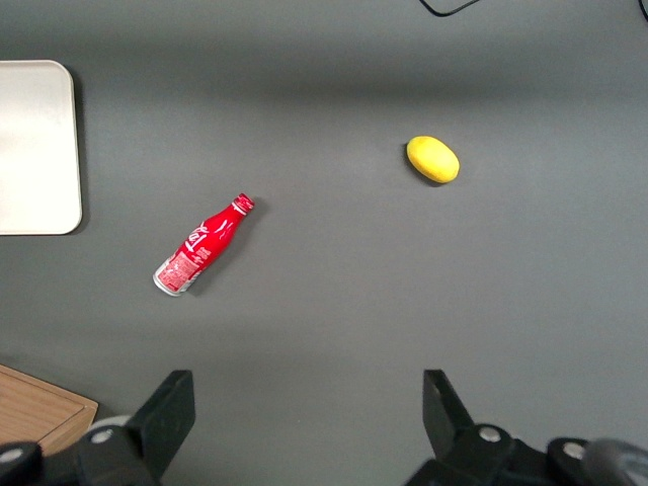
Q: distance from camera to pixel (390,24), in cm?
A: 56 cm
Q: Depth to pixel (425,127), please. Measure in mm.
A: 578 mm
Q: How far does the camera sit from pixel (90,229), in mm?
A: 588 mm
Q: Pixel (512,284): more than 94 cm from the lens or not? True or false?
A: false
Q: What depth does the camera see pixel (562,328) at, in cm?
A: 61 cm
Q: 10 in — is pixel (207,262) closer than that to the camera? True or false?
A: false
